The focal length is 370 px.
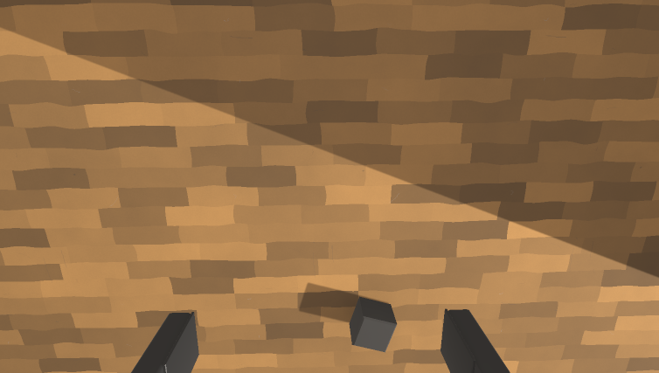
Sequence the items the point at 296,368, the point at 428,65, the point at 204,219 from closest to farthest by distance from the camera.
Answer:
the point at 428,65
the point at 204,219
the point at 296,368

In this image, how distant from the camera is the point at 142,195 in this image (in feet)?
0.81

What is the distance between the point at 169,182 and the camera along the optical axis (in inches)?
9.60

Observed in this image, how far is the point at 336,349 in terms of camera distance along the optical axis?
11.41 inches

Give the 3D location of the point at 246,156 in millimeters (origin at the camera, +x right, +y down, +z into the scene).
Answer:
(-55, -19, 241)

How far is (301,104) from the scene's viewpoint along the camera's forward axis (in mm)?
232

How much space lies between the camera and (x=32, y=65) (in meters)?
0.22

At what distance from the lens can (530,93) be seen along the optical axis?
0.771ft

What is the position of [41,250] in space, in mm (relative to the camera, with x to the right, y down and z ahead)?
(-201, 45, 255)

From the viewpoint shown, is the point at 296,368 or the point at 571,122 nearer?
the point at 571,122

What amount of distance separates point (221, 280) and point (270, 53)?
0.530 feet

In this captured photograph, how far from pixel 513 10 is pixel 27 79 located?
0.964 feet

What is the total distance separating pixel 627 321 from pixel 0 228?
18.41 inches

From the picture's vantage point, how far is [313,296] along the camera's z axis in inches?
10.80

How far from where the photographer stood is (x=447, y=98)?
234 mm

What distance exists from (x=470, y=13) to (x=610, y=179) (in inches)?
5.94

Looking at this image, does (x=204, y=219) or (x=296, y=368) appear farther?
(x=296, y=368)

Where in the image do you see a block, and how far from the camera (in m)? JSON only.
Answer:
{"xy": [372, 324], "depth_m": 0.254}
